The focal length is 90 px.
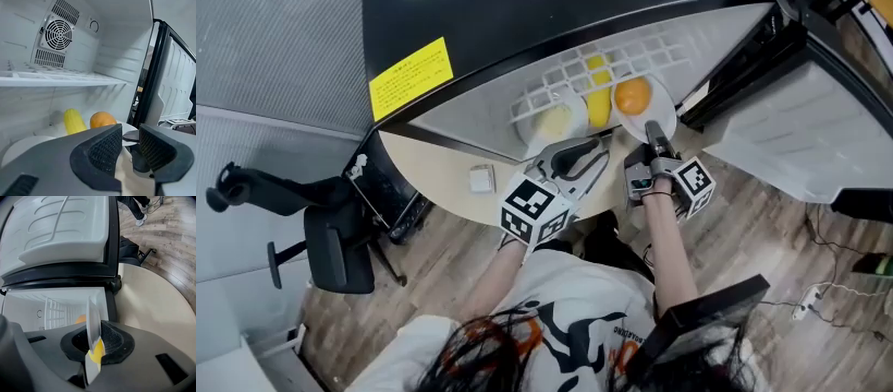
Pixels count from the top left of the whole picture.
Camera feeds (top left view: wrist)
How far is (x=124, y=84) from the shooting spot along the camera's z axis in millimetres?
293

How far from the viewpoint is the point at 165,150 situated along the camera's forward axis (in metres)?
0.06

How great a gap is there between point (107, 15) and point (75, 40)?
0.15 m

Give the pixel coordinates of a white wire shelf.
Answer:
[30,80]

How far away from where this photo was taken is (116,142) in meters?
0.11

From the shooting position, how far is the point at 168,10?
125.2cm

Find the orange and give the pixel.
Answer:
[103,120]

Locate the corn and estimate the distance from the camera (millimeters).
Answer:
(74, 121), 241 millimeters

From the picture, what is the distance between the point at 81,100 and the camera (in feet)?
1.26

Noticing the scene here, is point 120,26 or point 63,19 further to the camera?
point 120,26

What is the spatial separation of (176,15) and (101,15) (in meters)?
3.37

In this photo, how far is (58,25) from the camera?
19.0 cm

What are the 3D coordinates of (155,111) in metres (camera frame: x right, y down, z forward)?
(0.195, 0.057, 0.265)

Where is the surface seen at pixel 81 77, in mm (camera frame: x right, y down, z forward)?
(-31, -36, 164)

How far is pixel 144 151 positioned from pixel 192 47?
3924mm

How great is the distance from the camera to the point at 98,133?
0.313 ft

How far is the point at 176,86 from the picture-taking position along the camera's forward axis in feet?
0.97

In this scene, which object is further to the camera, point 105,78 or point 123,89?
point 123,89

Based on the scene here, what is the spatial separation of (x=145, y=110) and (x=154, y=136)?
230 mm

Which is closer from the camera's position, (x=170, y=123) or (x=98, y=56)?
(x=170, y=123)
